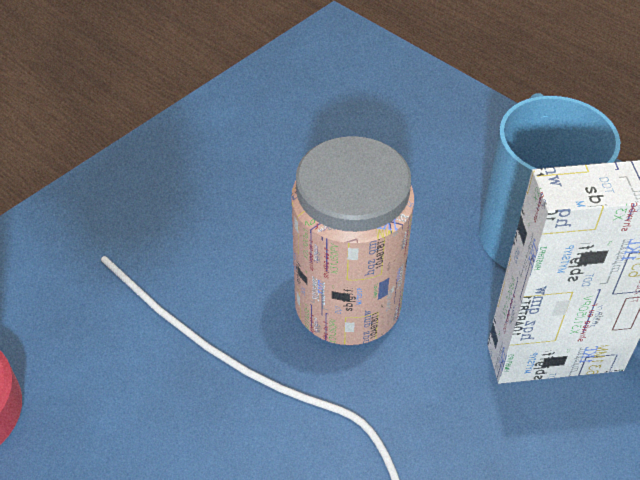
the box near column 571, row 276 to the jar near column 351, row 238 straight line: 5.3 inches
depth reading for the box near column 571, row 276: 21.5 inches
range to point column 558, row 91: 70.9 inches
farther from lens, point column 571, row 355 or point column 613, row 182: Point column 571, row 355
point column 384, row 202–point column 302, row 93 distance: 11.9 inches
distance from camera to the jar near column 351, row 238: 22.1 inches
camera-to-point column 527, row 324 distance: 22.9 inches
